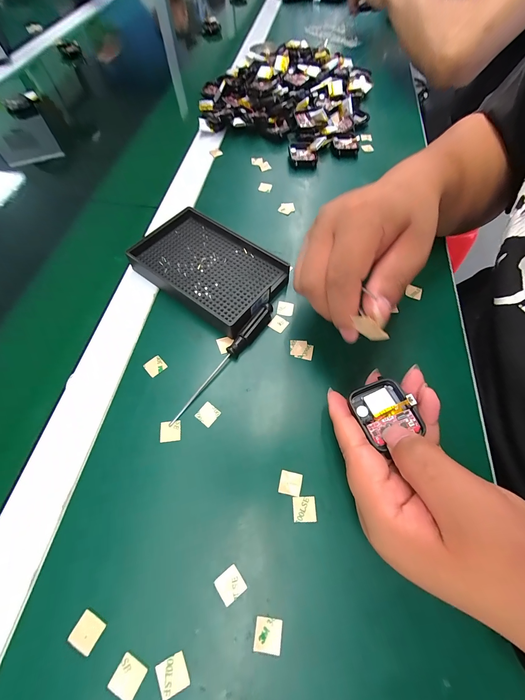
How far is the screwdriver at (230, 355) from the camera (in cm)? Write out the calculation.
Edge pixels: (272, 307), (169, 425)
Actual size across the view ≈ 13.3 cm
Size in the image = sqrt((272 - 169)^2 + (425 - 307)^2) = 157 px
Focal length ≈ 270 px
Distance = focal length * actual size / size in the image = 270 * 13.3 / 157 = 22.9 cm
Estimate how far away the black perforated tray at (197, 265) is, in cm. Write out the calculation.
Edge pixels: (155, 229), (264, 304)
Actual size across the view ≈ 13.1 cm
Size in the image = sqrt((264 - 155)^2 + (304 - 229)^2) = 132 px
Distance = focal length * actual size / size in the image = 270 * 13.1 / 132 = 26.8 cm
